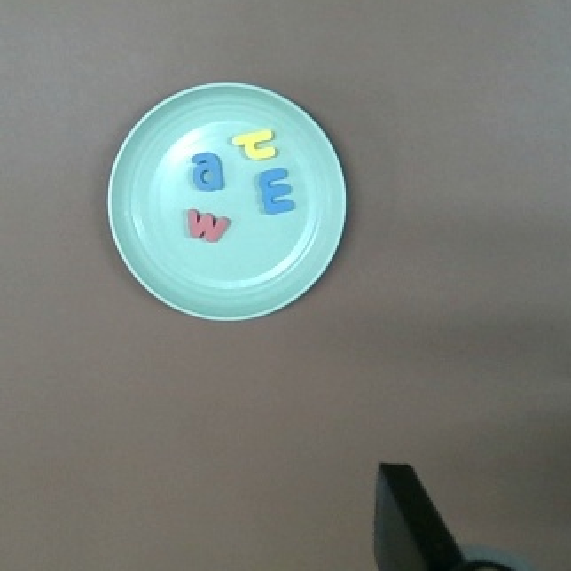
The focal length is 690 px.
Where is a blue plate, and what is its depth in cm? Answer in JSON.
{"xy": [226, 195], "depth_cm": 59.5}
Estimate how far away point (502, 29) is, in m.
0.567
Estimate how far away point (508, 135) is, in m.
0.579
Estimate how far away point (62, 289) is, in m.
0.620
